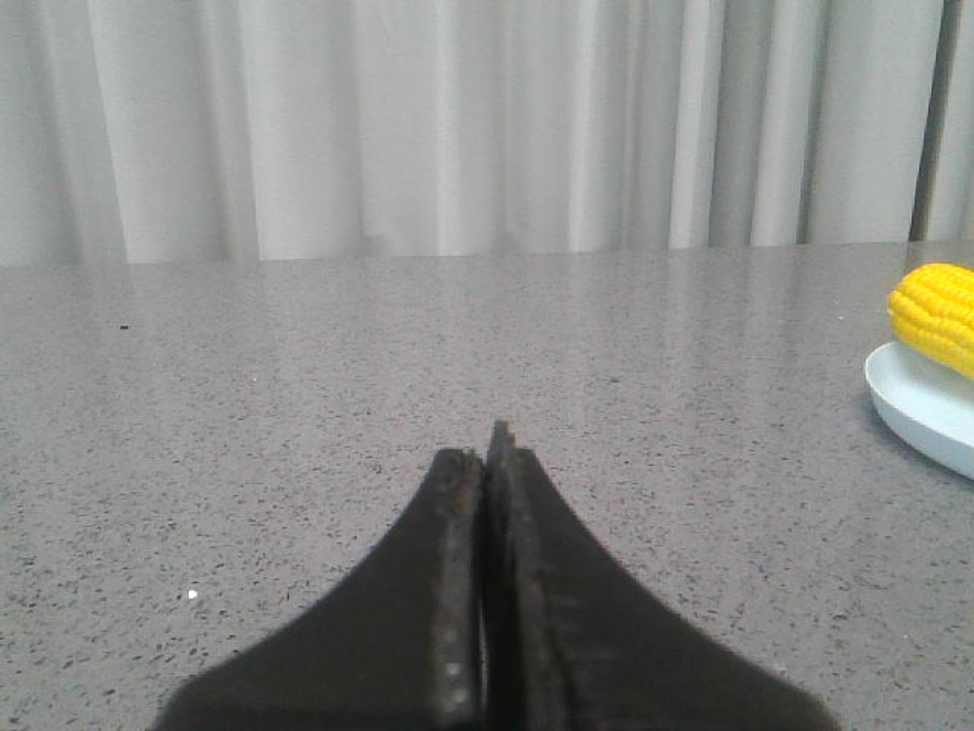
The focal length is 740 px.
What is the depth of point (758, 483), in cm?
32.1
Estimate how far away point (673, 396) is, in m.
0.409
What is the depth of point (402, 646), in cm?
6.4
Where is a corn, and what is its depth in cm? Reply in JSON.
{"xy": [932, 305], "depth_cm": 39.0}
